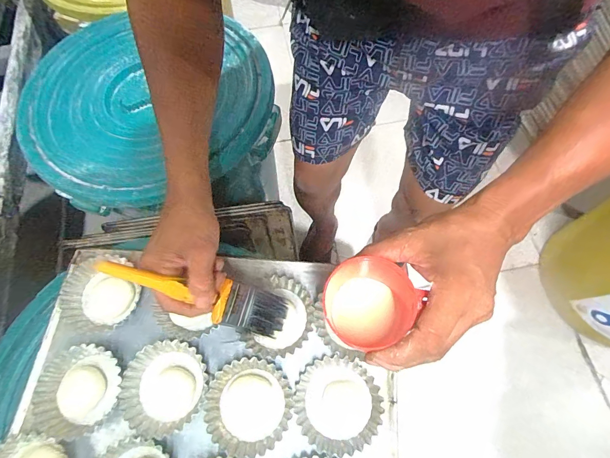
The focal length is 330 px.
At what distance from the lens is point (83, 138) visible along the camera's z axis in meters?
0.565

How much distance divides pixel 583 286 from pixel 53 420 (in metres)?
1.072

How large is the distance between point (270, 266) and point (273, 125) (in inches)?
10.42

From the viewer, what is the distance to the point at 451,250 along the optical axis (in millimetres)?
251

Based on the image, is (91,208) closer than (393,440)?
No

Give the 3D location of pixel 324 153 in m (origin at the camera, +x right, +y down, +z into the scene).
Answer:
(0.032, -0.125, 0.549)

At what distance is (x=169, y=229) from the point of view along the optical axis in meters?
0.320

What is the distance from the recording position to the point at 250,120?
56.3cm

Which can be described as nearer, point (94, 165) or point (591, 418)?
point (94, 165)

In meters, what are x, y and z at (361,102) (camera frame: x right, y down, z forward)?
(0.085, -0.190, 0.500)

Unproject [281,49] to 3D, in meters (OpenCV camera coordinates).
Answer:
(-0.096, -0.738, 1.372)

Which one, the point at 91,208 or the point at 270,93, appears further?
the point at 270,93

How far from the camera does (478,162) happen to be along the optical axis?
0.484m

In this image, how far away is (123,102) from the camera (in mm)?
596

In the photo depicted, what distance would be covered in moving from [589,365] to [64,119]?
1.307 metres

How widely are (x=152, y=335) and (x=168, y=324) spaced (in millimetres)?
26

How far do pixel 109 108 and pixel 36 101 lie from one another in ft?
0.395

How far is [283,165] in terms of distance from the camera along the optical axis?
106.0 cm

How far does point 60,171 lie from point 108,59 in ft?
0.791

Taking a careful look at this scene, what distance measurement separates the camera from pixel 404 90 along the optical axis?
0.459m

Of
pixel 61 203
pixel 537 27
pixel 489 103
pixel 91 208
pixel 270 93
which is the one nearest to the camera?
pixel 537 27

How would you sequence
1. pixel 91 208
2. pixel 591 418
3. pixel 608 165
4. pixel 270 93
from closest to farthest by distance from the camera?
pixel 608 165 → pixel 91 208 → pixel 270 93 → pixel 591 418

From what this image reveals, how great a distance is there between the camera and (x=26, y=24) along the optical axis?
73.5cm
